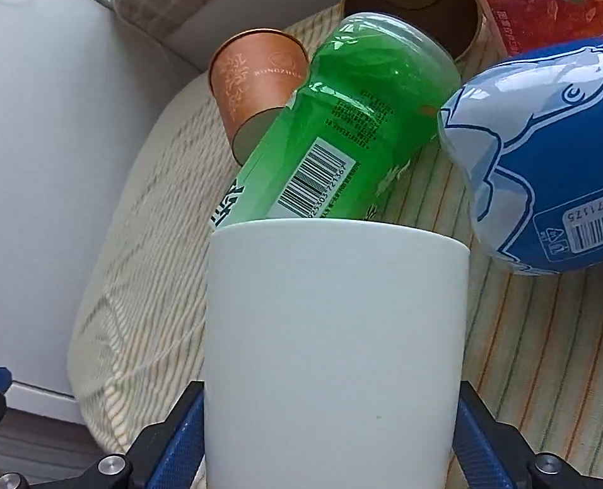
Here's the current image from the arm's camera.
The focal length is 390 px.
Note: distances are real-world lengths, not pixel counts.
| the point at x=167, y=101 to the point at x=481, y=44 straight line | 58.2 cm. |
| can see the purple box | False. |
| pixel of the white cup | x=333, y=396 |
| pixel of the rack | Rack not found. |
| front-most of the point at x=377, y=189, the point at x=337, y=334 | The point at x=337, y=334. |
